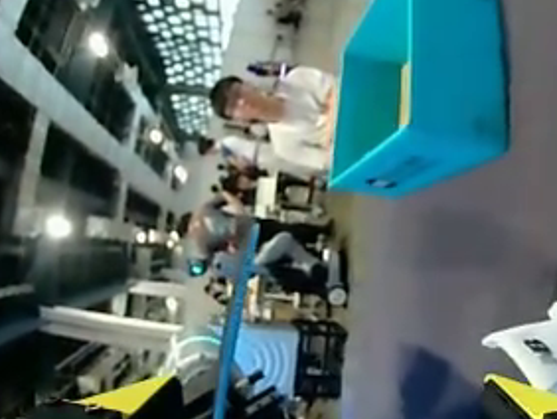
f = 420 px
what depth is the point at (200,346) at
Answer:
Approximately 49.4 cm.
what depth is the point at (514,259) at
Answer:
Approximately 41.2 cm.
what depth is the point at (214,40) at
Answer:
Approximately 715.9 cm.
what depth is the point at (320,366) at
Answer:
Approximately 365.3 cm.
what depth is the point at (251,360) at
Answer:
Approximately 324.2 cm.
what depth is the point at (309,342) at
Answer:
Approximately 360.5 cm.
